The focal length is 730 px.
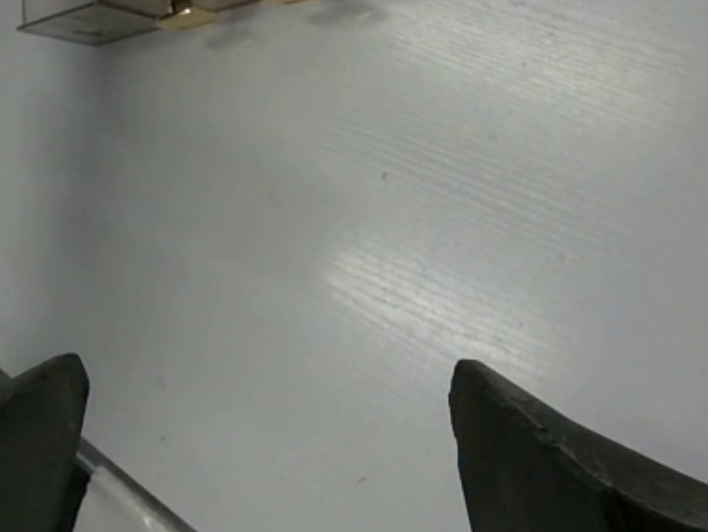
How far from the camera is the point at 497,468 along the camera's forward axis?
0.378 feet

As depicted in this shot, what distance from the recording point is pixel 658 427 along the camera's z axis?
353mm

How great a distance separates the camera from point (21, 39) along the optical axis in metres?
0.555

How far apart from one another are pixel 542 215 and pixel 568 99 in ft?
0.188

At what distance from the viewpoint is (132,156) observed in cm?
50.6

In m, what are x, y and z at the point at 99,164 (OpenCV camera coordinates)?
(-0.188, -0.075, 0.522)

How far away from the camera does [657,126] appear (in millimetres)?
346

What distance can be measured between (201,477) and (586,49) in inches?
14.07

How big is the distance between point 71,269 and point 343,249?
242mm

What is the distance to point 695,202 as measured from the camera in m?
0.340

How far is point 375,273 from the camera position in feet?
1.377

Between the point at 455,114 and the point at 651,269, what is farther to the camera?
the point at 455,114

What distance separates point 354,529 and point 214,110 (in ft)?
0.909

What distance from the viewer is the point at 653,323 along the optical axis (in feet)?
1.154

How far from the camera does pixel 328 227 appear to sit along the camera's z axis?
0.432 meters

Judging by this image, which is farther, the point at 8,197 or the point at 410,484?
the point at 8,197

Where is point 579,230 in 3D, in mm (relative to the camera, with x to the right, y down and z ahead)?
(109, -17, 365)

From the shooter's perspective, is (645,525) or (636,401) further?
(636,401)

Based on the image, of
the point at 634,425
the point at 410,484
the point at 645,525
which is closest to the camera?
the point at 645,525

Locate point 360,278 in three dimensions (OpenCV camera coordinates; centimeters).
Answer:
(0.3, 0.8, 42.5)

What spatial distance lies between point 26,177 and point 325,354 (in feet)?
0.987

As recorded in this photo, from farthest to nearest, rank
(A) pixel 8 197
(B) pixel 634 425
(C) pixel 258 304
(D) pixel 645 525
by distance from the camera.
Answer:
1. (A) pixel 8 197
2. (C) pixel 258 304
3. (B) pixel 634 425
4. (D) pixel 645 525

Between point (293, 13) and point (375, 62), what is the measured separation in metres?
0.064
